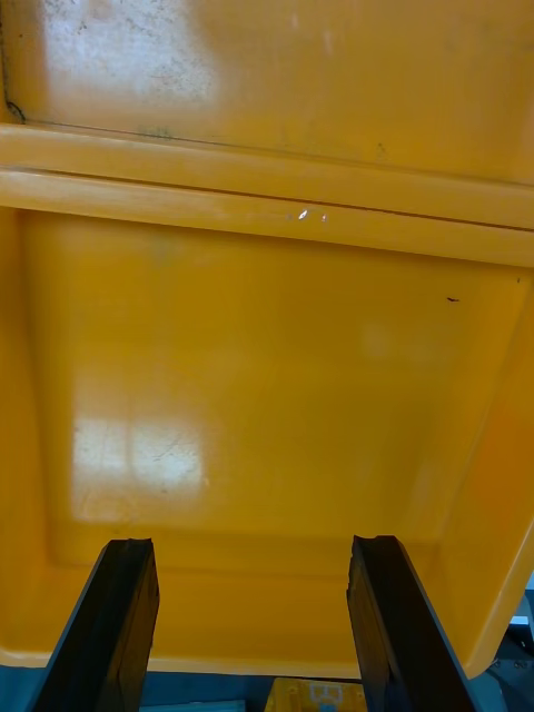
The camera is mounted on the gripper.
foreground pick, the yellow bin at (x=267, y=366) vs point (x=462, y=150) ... point (x=462, y=150)
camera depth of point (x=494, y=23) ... 213 millimetres
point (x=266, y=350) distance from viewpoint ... 276 millimetres
